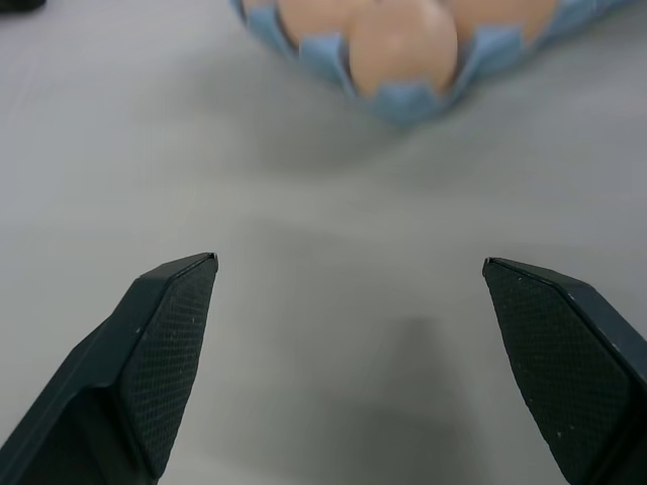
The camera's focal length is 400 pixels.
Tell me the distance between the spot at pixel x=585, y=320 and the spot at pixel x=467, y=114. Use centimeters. 11.3 cm.
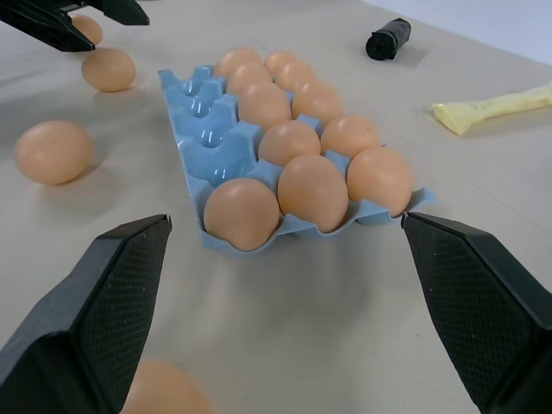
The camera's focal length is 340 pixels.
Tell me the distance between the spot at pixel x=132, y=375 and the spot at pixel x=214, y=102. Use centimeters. 23.0 cm.
